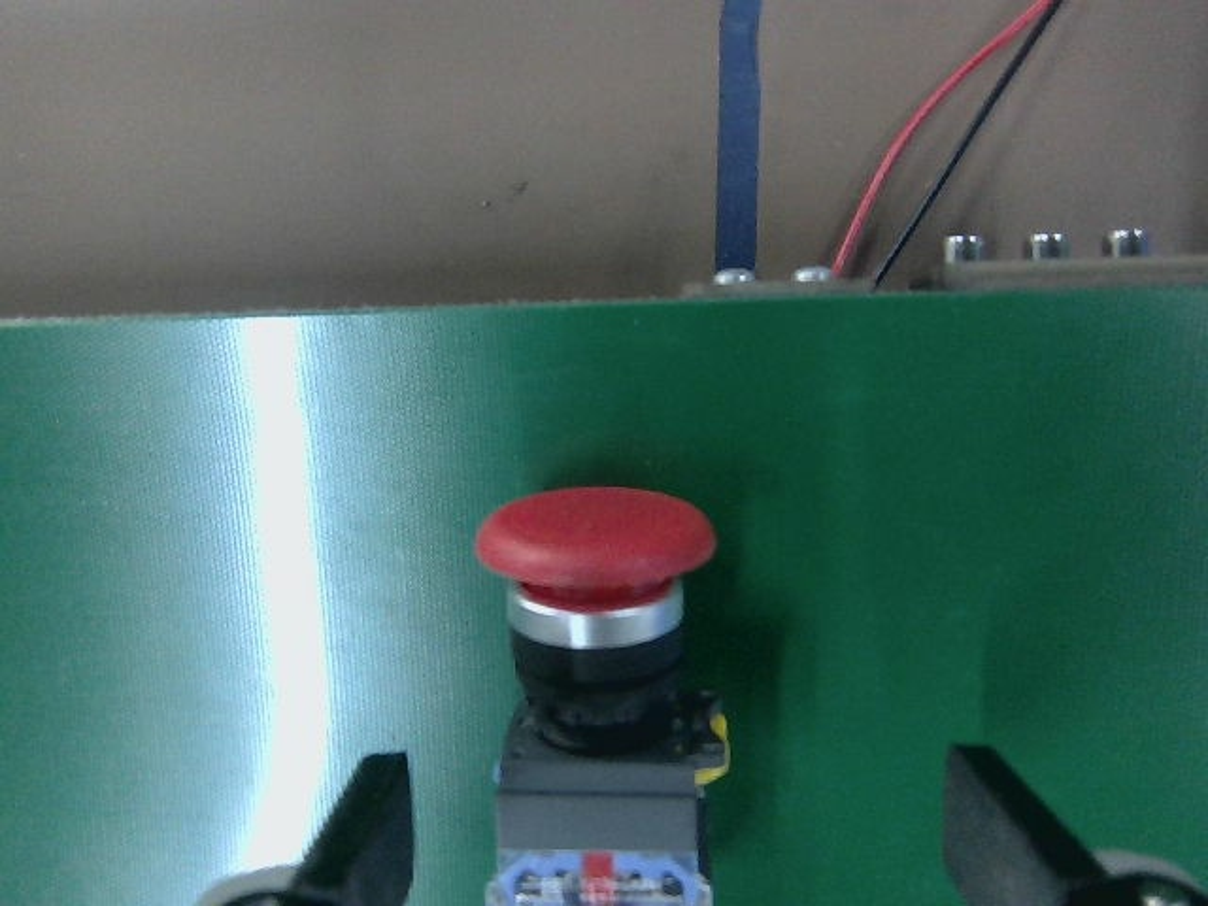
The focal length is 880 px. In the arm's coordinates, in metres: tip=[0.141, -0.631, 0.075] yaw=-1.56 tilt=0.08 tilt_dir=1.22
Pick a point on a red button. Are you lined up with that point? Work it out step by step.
Red button: pixel (576, 542)
Spot straight below the gripper: (673, 771)
Gap right in the picture ≈ -0.015 m
Gap up in the picture ≈ 0.045 m
Picture right, in the arm's axes = (cos(yaw), sin(yaw)) = (cos(-1.56), sin(-1.56)) = (0.011, -1.000)
Picture up, in the arm's axes = (-sin(yaw), cos(yaw)) = (1.000, 0.011)
Move = gap right · picture right + gap up · picture up = -0.015 · (0.011, -1.000) + 0.045 · (1.000, 0.011) = (0.045, 0.015) m
Target = tip + move = (0.141, -0.631) + (0.045, 0.015) = (0.186, -0.616) m
Length of the move = √(0.045² + 0.015²) = 0.047 m
Lined up (within 0.02 m)? 0.047 ≥ 0.02, so no
